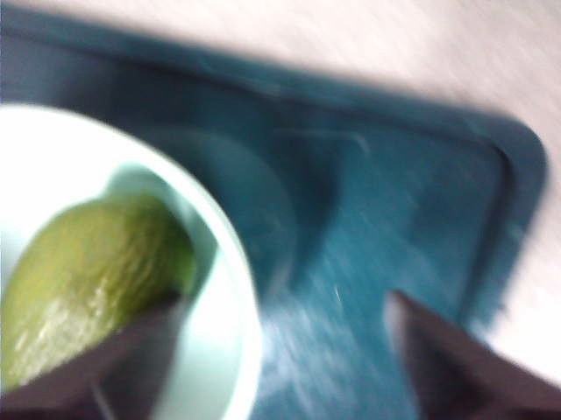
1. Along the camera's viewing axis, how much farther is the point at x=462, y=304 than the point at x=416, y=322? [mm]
52
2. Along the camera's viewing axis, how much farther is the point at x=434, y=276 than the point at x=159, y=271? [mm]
37
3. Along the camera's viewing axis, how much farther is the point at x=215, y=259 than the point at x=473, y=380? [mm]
72
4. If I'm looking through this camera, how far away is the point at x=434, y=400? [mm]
91
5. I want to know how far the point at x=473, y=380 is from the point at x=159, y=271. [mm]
82
